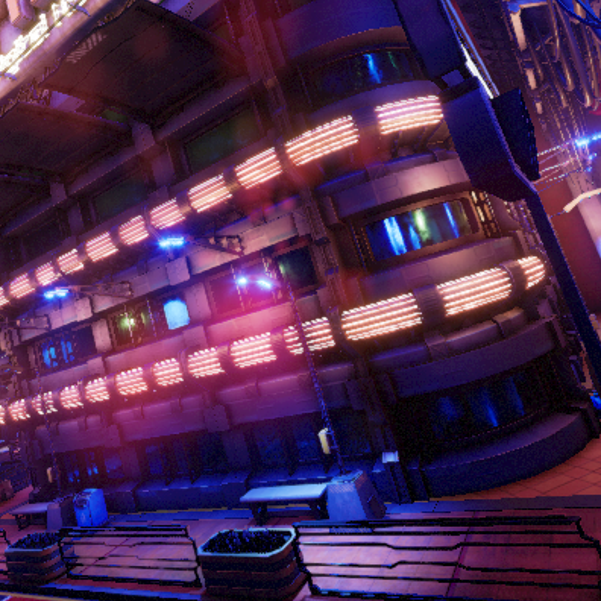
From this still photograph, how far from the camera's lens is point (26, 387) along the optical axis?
2001cm

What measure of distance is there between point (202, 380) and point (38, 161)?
968cm

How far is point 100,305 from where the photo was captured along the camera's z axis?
17515mm

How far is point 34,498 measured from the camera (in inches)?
793

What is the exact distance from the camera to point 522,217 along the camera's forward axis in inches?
1093

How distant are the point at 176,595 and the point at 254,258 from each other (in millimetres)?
8395

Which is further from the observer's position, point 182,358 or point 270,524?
point 182,358

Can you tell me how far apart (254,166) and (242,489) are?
946cm

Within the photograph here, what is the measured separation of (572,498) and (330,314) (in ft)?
19.7

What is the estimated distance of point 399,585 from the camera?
31.8 ft

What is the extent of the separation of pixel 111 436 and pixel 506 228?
14792 mm

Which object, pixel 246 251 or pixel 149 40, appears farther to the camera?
pixel 246 251

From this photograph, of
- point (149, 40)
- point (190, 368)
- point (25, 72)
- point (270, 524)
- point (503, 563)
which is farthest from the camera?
point (25, 72)

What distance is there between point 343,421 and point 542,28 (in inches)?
511

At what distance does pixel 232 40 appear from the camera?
1411 cm

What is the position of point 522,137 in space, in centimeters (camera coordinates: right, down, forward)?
(167, -126, 372)

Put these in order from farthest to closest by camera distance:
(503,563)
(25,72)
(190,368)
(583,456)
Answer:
1. (25,72)
2. (190,368)
3. (583,456)
4. (503,563)

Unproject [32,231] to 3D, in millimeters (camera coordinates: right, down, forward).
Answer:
(-11700, -3027, 19892)

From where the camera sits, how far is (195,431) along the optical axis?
16686 mm

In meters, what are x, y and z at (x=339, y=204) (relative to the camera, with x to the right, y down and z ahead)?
(0.98, -2.61, 12.73)

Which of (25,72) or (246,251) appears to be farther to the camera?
(25,72)

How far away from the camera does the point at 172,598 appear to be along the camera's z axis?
37.1 feet

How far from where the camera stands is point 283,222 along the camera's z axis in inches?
534
